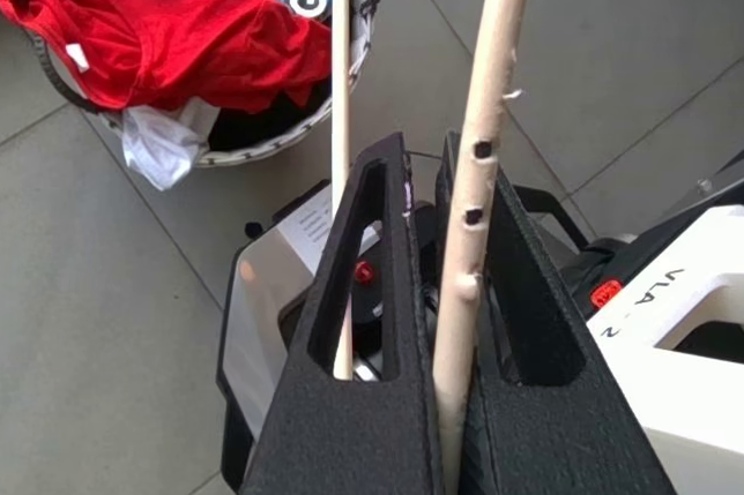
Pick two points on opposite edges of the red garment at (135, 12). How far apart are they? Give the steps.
Real span: about 31.9 cm
Opposite edges: (1, 10), (294, 15)
Span in the image = sqrt((294 - 1)^2 + (15 - 10)^2) = 293 px
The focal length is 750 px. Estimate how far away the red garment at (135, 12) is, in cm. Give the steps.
Depth = focal length * real span / span in the image = 750 * 31.9 / 293 = 81.7 cm
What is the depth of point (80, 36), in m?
0.813
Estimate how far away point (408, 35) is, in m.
1.324
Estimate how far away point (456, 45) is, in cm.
134.7
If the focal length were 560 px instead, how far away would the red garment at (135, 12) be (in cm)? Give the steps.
Depth = focal length * real span / span in the image = 560 * 31.9 / 293 = 61.0 cm
